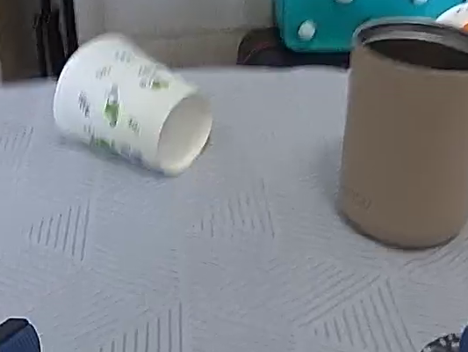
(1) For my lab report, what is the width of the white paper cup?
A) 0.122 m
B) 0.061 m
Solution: B
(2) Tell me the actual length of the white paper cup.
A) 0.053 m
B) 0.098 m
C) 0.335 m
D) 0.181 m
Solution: B
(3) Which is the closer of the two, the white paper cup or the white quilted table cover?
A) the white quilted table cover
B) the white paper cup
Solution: A
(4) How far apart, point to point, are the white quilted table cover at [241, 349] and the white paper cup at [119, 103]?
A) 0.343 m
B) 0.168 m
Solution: B
